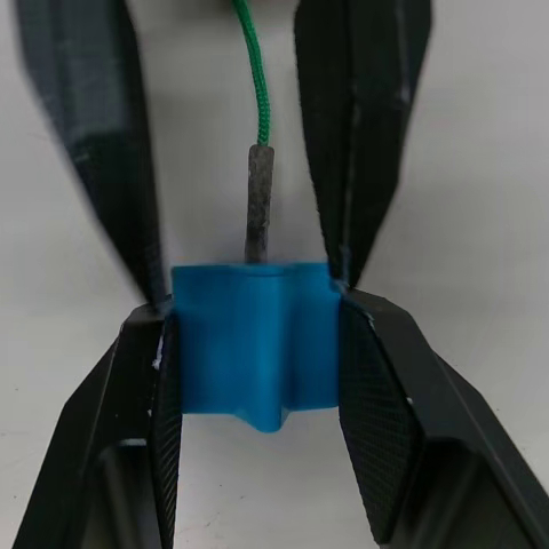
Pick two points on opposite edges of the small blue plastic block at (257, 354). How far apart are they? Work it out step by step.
Real size ≈ 2.9 cm
Endpoints: (256, 265), (258, 429)
Size in the image = √((258 − 256)² + (429 − 265)²) = 164 px
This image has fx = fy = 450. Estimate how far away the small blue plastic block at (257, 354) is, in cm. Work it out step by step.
Distance from the camera = focal length × real size ÷ size in the image = 450 × 2.9 ÷ 164 = 8.0 cm
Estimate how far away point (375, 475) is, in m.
0.07
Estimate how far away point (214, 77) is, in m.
0.10
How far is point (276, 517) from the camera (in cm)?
8.3
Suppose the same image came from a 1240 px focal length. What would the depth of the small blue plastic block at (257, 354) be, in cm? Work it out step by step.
Distance from the camera = focal length × real size ÷ size in the image = 1240 × 2.9 ÷ 164 = 21.9 cm
